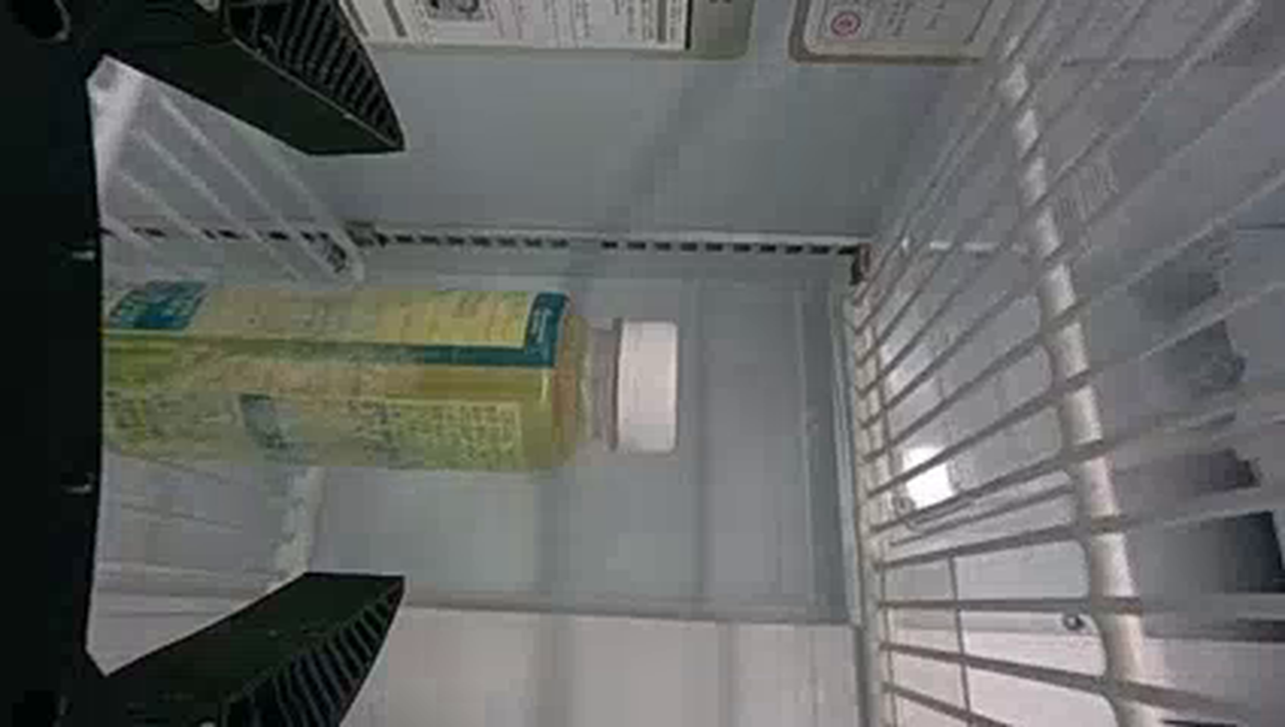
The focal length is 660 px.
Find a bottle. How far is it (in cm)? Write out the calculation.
Pixel: (422, 380)
Edge pixels: (387, 464), (392, 292)
Span in the image = √((392 - 387)² + (464 - 292)²) = 172 px
Real span ≈ 5.0 cm
Distance = focal length × real span / span in the image = 660 × 5.0 / 172 = 19.2 cm
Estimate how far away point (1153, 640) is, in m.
0.303
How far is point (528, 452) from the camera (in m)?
0.185
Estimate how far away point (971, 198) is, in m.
0.234
